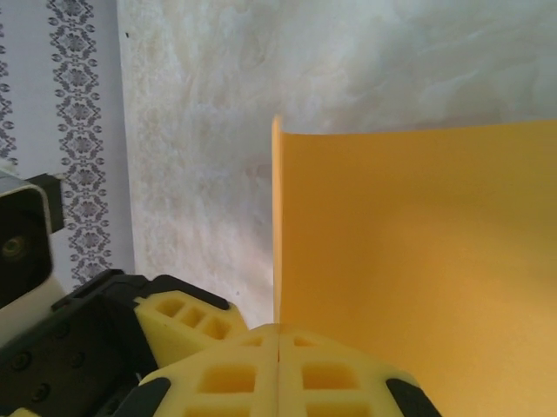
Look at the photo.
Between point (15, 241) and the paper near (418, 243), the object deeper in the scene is the paper near (418, 243).
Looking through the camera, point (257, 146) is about 234 mm away.
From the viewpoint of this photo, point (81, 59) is 574 mm away.
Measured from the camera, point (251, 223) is 249 mm away.
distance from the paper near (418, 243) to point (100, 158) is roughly 626 mm
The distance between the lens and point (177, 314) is 134 mm.
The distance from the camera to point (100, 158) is 619 mm.
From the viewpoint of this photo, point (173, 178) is 391 mm away.
